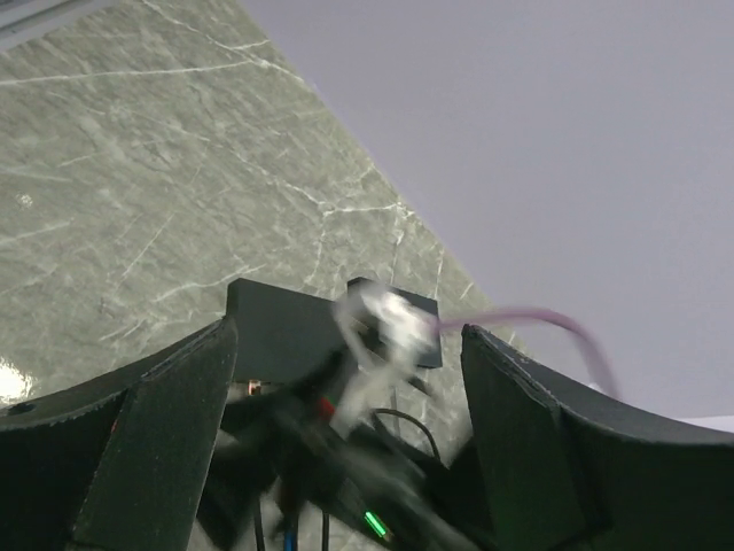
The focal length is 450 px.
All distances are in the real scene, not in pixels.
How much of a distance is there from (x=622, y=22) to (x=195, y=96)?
0.47 meters

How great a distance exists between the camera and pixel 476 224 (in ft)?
2.37

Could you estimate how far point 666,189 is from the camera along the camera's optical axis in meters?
0.57

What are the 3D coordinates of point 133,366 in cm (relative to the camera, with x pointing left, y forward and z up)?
(5.3, 10.3, -2.0)

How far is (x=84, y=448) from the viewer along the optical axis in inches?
2.78

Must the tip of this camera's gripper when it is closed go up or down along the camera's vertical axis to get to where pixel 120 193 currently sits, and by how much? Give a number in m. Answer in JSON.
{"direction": "up", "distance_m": 0.096}

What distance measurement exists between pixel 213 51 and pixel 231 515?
0.51 metres

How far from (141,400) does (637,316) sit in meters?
0.82

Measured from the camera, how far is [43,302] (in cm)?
34.4

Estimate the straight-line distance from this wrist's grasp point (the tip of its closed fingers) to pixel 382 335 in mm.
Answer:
88

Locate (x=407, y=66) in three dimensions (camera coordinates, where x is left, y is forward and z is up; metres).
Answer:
(-0.055, 0.579, 0.275)

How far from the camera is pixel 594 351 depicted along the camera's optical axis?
842mm

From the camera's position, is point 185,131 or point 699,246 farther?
point 699,246

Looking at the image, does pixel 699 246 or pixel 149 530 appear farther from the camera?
pixel 699 246

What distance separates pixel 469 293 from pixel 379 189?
0.827 feet

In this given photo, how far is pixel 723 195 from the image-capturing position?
1.826 feet

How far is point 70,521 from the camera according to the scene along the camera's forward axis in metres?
0.07

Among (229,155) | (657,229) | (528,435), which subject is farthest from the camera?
(657,229)

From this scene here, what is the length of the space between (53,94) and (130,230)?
134 mm

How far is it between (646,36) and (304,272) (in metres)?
0.45

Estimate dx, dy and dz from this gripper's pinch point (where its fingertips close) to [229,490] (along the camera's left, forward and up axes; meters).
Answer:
(0.069, 0.097, -0.099)

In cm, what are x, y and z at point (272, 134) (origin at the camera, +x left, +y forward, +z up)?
(11.8, 56.6, 18.1)

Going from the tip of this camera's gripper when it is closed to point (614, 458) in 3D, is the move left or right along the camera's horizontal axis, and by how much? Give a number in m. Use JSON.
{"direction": "right", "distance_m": 0.039}

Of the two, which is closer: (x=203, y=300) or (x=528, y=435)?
(x=528, y=435)

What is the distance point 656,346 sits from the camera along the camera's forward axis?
77.6 centimetres

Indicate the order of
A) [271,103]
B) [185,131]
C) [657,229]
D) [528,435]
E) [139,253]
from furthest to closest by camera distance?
[657,229] > [271,103] > [185,131] > [139,253] > [528,435]

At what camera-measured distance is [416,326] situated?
0.840 ft
